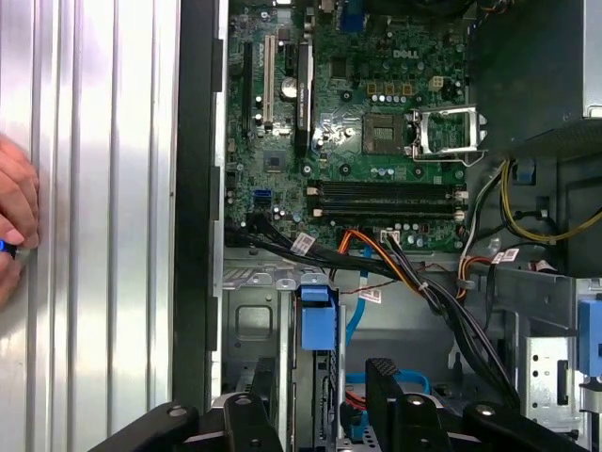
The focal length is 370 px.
is point (70,212) behind point (268,383) depth-wise
(Y/N)
=> Y
i need the depth for point (49,291)
=> Approx. 0.380 metres
Measured from the camera, is point (307,420) farther than point (327,271)? (Y/N)
=> N
What's the z-distance of point (429,335) from the camera?
=> Approx. 0.398 metres
Give me the depth of point (120,266).
=> Approx. 0.384 metres
